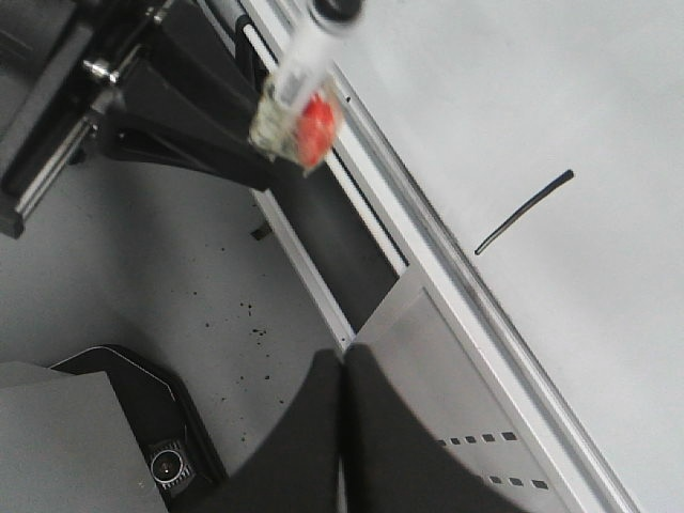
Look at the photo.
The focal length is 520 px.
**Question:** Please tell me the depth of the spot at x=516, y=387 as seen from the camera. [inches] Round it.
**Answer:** The depth is 14 inches.

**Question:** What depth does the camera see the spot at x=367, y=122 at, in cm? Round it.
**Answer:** 37 centimeters or so.

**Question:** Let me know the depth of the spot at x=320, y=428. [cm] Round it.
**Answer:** 8 centimeters from the camera.

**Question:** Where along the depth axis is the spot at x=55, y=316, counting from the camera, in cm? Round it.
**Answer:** Close to 108 centimeters.

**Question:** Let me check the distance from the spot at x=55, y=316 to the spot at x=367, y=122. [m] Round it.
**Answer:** About 0.97 meters.

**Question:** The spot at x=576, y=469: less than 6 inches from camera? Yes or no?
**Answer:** No

